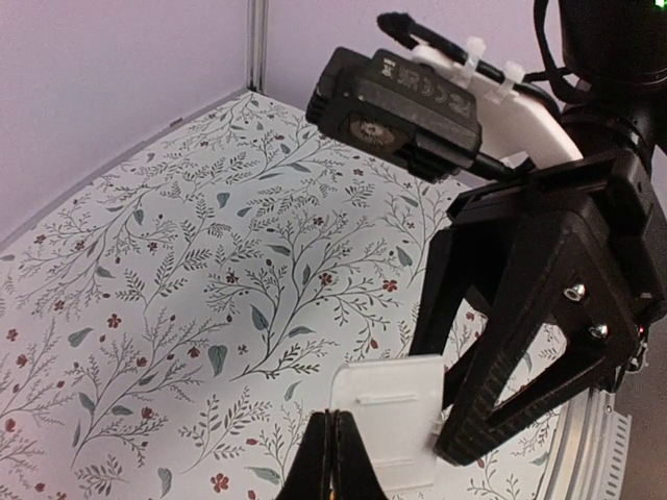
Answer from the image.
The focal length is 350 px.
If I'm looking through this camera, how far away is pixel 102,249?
I'd say 0.385 m.

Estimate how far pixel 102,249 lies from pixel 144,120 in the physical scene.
Around 0.269 m.

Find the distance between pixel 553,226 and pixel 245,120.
I'd say 0.603 m.

